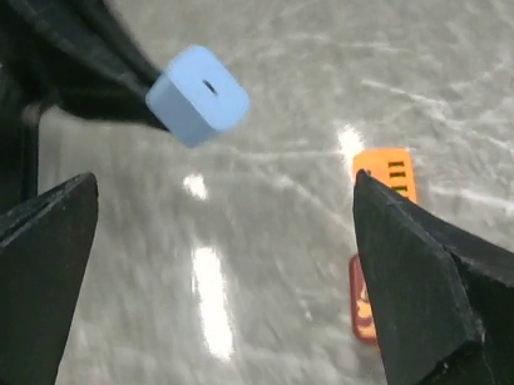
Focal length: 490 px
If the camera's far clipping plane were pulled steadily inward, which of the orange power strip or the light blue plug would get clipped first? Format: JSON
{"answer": "the orange power strip"}
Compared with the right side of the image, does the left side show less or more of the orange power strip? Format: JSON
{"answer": "less"}
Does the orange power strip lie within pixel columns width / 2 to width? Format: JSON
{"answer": "yes"}
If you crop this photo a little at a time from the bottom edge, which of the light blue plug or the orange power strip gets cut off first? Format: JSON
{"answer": "the orange power strip"}
